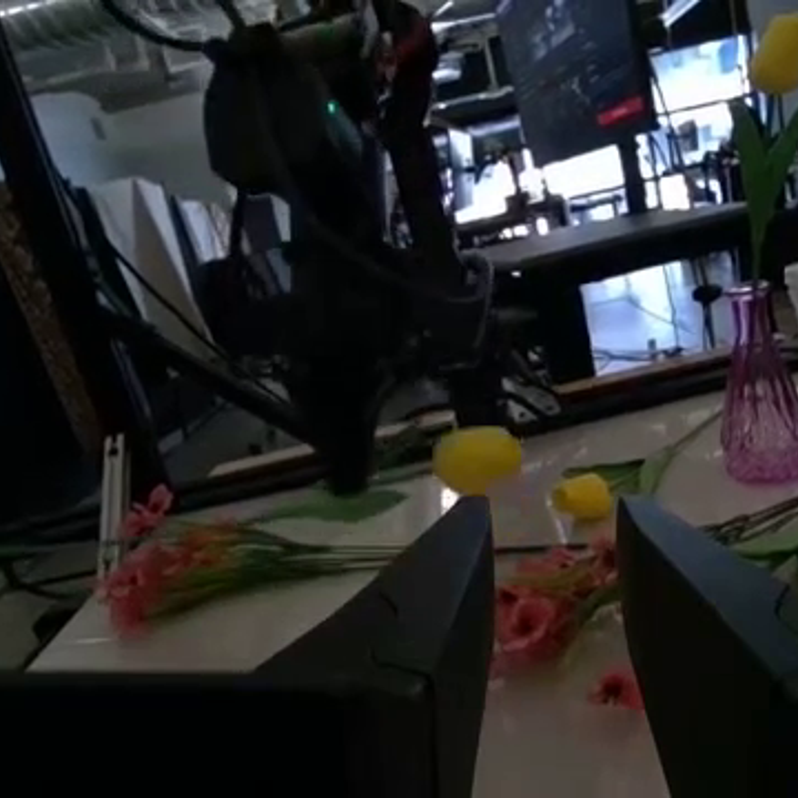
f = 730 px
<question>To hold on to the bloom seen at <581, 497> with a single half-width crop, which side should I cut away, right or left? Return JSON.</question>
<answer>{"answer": "left"}</answer>
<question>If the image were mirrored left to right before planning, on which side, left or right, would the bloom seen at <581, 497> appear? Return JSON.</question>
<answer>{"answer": "left"}</answer>
